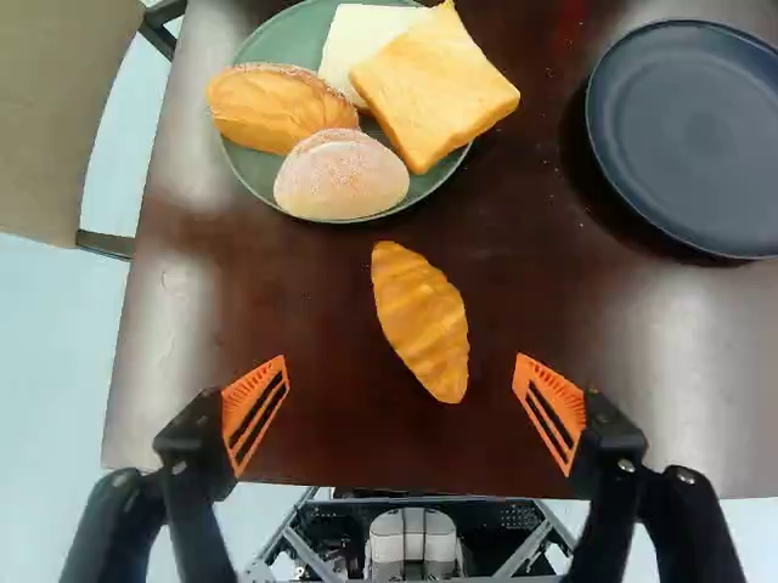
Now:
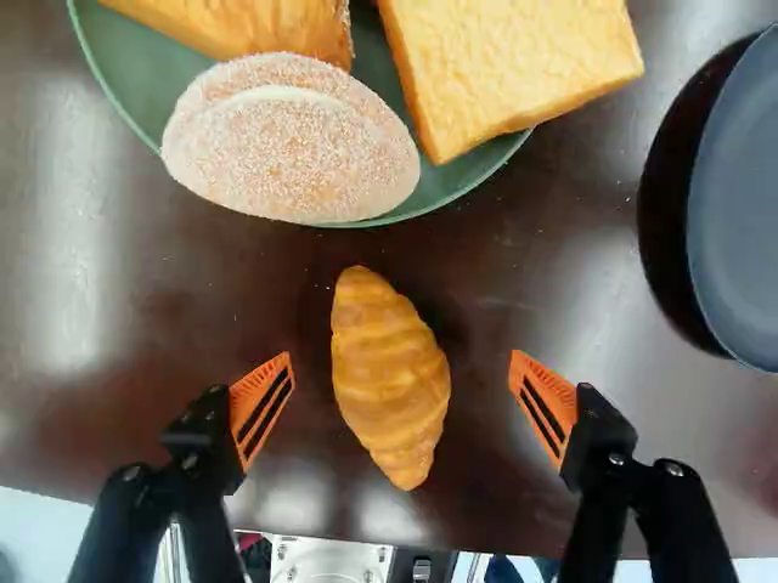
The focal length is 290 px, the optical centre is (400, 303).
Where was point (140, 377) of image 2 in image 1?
[248, 350]
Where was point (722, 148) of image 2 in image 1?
[609, 121]
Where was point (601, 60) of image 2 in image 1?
[492, 96]
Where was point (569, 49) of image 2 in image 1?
[472, 97]
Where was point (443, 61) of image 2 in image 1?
[408, 121]
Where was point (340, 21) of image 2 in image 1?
[354, 116]
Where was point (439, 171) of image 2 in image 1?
[421, 179]
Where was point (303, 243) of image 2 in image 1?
[348, 241]
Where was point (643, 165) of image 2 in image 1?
[559, 147]
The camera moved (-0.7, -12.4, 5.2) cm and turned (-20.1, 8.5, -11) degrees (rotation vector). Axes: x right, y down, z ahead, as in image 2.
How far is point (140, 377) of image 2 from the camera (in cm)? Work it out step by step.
Same point in image 1: (248, 350)
Lens distortion: small
Corrected for the turn = (248, 350) rotated by (20.1, -8.5, 11) degrees = (187, 209)
Disparity in y = 209 - 377 = -168 px
Pixels from centre = 209 - 303 = -94 px
Depth = (focal length × move down - pixels from centre × move ahead) / disparity = (290 × (-12.4) - (-94) × 5.2) / (-168) = (-3596 - (-488.8)) / (-168) = -3107.2 / (-168) = 18.5 cm
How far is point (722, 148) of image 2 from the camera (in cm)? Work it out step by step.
Same point in image 1: (609, 121)
Lens distortion: too large to triangulate
Estimated depth ≈ 17.8 cm
